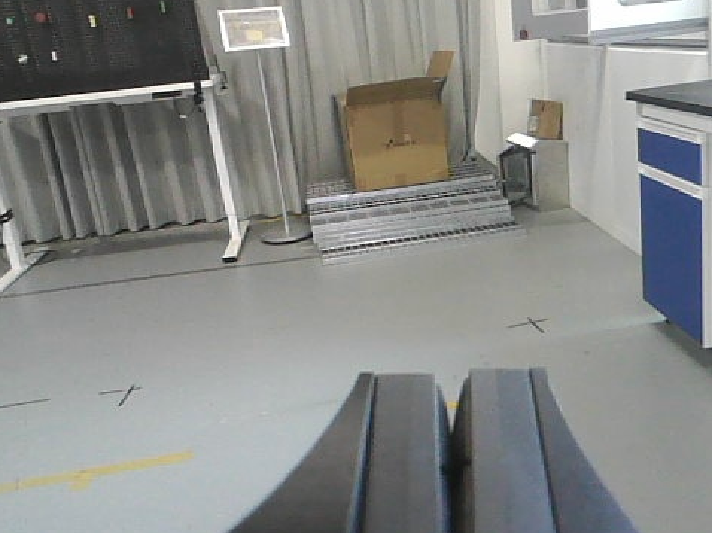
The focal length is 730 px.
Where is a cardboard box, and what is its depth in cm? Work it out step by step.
Position in the image: (396, 127)
Edge pixels: (344, 120), (444, 120)
Size in pixels = 444 - 344 = 100 px
Physical size ≈ 50.0 cm
Distance from the camera = focal length × physical size / size in pixels = 730 × 50.0 / 100 = 365.0 cm
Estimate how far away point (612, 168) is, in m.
3.265
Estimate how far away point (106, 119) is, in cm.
390.5
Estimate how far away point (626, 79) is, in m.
2.985
